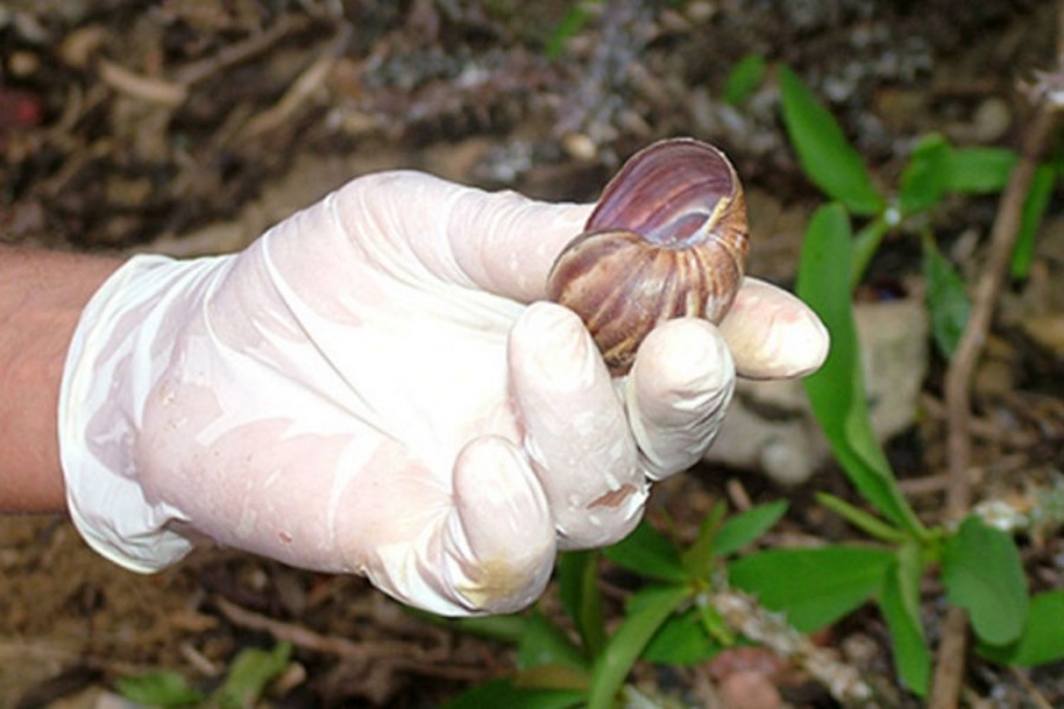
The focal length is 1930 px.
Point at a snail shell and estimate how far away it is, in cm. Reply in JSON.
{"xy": [656, 247], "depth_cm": 36.4}
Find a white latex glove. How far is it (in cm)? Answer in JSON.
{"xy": [389, 399], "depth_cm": 42.0}
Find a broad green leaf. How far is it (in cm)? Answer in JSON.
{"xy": [846, 366], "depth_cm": 52.7}
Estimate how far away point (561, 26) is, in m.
0.709
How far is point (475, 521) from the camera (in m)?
0.370
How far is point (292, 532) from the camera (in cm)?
40.9
